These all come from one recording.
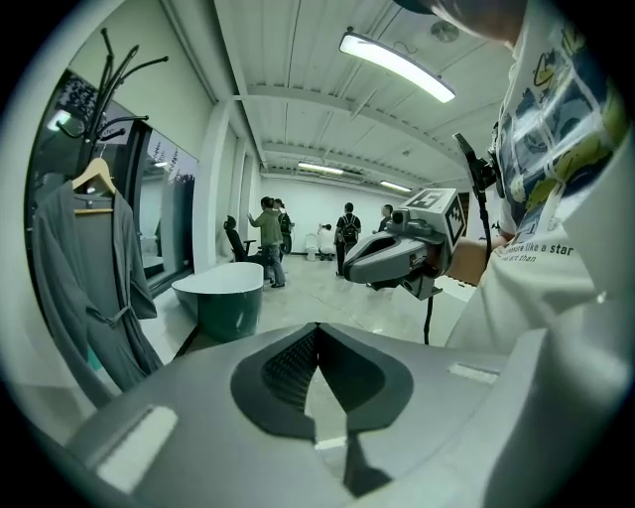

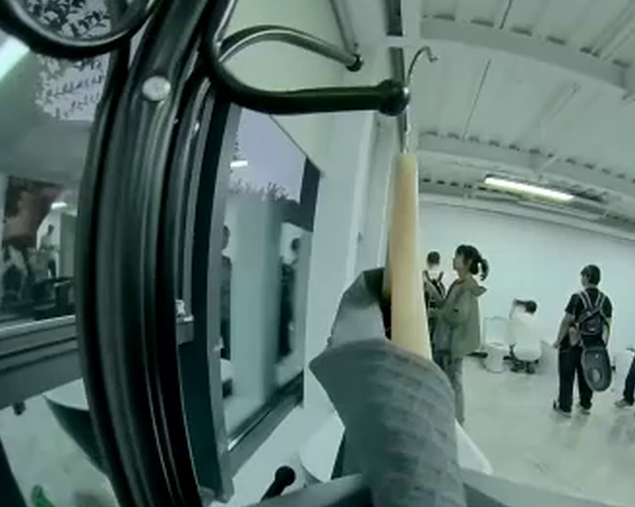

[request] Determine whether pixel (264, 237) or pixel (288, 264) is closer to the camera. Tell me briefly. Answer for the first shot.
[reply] Looking at pixel (264, 237) and pixel (288, 264), what sits nearer the lens is pixel (264, 237).
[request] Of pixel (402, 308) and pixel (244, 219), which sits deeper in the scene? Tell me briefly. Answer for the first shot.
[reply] Between pixel (402, 308) and pixel (244, 219), the more distant from the lens is pixel (244, 219).
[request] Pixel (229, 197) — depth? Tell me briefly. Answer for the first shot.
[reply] Pixel (229, 197) lies at roughly 2.29 m from the camera.
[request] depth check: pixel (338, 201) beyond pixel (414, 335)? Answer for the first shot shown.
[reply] Yes
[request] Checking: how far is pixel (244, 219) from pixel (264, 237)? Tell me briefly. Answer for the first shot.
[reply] The distance separating pixel (244, 219) and pixel (264, 237) is roughly 1.19 m.
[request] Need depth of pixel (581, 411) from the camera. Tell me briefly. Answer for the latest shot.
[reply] Pixel (581, 411) lies at roughly 1.86 m from the camera.
